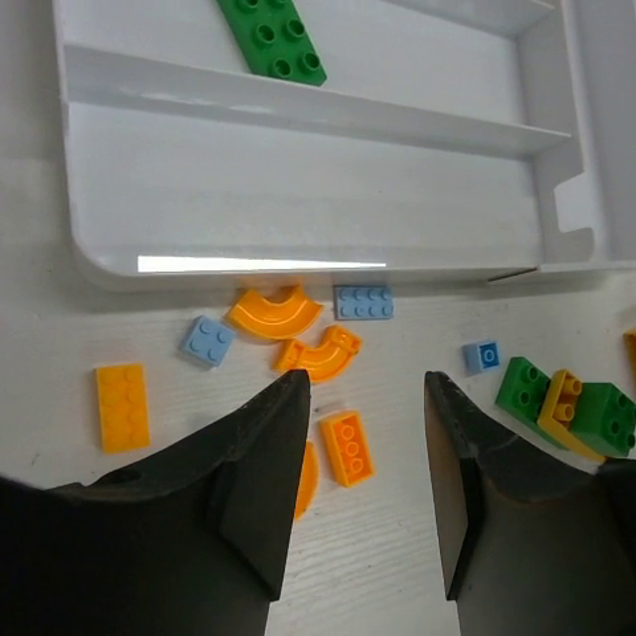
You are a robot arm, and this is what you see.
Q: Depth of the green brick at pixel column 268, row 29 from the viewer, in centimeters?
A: About 23.0 centimeters from the camera.
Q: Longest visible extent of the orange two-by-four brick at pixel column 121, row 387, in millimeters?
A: close to 31 millimeters
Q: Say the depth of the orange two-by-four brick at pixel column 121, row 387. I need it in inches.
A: It's 7.5 inches away.
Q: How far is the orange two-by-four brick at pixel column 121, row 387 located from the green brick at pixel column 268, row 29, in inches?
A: roughly 6.5 inches
